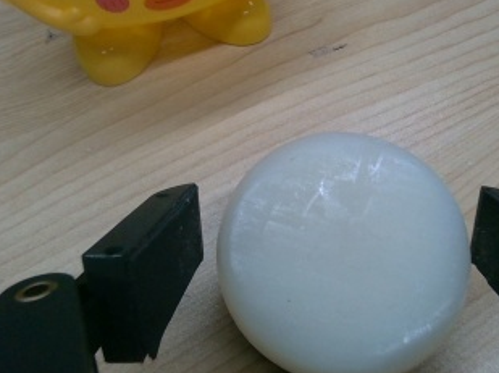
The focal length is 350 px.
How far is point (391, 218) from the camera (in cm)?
8.7
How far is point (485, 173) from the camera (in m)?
0.14
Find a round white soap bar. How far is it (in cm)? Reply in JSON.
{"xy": [343, 259], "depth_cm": 8.3}
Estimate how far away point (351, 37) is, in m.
0.17
